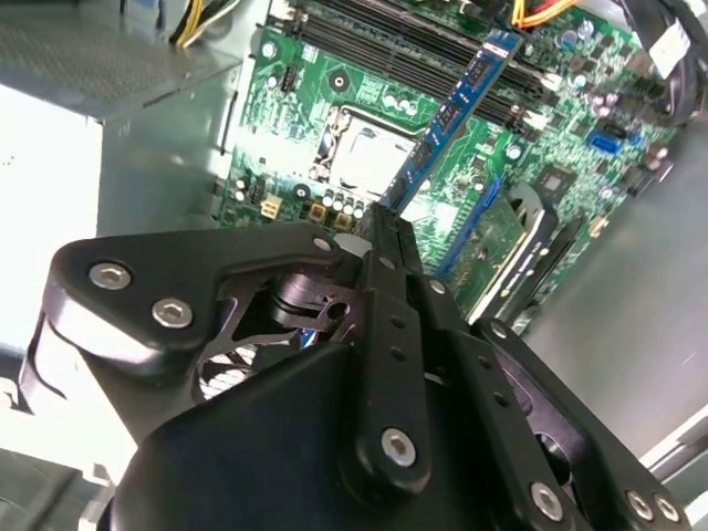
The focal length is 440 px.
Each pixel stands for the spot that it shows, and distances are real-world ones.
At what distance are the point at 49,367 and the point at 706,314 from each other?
0.254 metres

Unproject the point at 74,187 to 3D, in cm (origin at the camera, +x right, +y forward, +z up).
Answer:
(-9.4, 14.6, 2.5)

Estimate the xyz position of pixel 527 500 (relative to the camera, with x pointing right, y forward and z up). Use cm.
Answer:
(2.6, 6.5, -3.6)

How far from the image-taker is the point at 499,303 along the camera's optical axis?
0.244 meters

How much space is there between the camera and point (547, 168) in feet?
0.893

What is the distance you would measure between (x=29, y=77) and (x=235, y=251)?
108mm

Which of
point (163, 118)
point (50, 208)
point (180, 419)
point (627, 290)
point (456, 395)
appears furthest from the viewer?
point (627, 290)

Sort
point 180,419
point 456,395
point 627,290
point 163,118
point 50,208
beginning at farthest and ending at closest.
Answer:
point 627,290, point 163,118, point 50,208, point 456,395, point 180,419

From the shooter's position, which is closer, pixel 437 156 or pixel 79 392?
pixel 79 392

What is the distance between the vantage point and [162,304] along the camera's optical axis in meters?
0.074

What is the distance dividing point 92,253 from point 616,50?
0.273 meters

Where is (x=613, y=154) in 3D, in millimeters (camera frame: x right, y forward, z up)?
(158, 263, 65)

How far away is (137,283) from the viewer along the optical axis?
0.075 metres

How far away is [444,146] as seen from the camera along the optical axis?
168mm

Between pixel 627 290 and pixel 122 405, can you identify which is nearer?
pixel 122 405

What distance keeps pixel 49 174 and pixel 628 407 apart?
0.278 m

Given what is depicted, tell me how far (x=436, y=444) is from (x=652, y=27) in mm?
185

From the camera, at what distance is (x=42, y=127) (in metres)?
0.136

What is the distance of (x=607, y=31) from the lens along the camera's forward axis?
0.761 feet

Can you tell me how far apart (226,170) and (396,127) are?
12.0cm

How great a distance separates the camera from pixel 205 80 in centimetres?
21.1

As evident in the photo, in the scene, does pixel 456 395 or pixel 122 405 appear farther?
pixel 456 395

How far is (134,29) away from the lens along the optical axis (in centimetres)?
24.0
